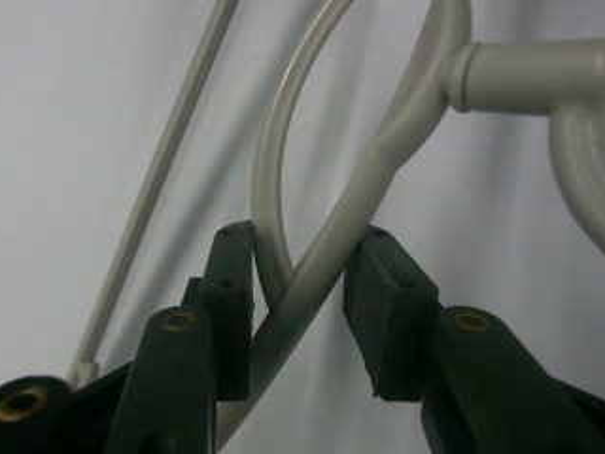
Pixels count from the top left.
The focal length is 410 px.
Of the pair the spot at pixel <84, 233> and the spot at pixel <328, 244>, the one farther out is the spot at pixel <84, 233>.
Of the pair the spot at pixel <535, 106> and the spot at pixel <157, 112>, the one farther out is the spot at pixel <157, 112>.
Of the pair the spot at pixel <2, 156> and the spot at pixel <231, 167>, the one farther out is the spot at pixel <2, 156>.
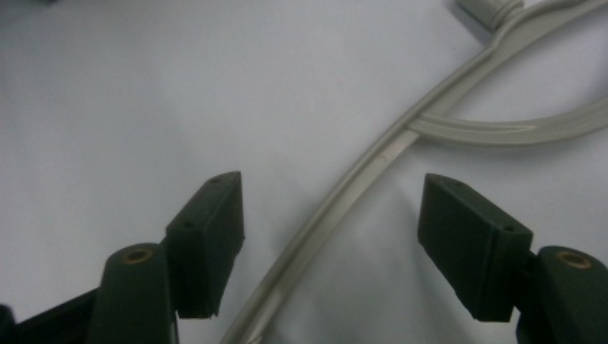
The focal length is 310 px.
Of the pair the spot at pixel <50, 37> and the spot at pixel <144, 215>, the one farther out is the spot at pixel <50, 37>.
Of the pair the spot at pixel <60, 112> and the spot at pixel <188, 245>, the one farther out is the spot at pixel <60, 112>.
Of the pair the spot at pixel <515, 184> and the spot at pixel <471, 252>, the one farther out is the spot at pixel <515, 184>.
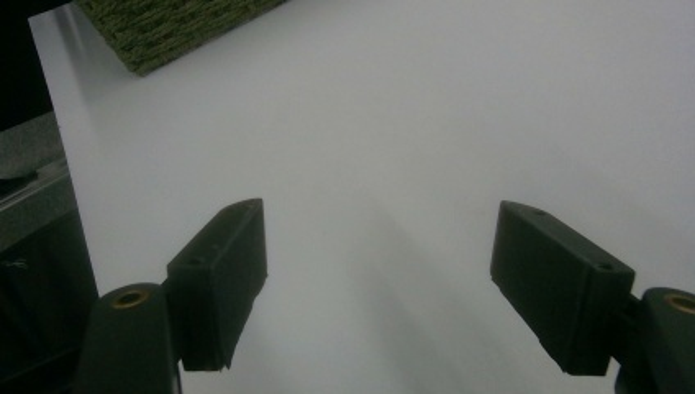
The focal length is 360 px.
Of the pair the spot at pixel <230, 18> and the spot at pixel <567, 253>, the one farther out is the spot at pixel <230, 18>.
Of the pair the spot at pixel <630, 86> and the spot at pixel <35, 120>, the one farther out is the spot at pixel <35, 120>.
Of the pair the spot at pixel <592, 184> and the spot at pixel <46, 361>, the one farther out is the spot at pixel <46, 361>.
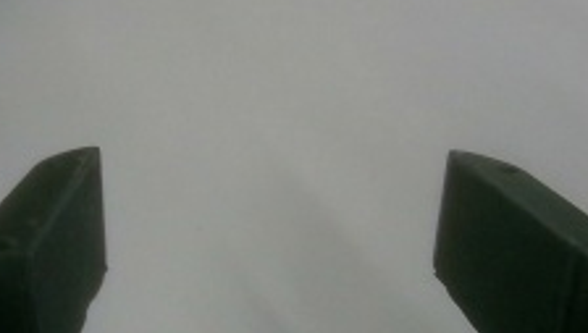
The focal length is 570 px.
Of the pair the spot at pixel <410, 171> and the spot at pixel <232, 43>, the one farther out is the spot at pixel <232, 43>.
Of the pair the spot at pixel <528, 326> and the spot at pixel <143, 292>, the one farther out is the spot at pixel <143, 292>.
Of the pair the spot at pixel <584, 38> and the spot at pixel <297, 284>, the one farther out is the spot at pixel <584, 38>.
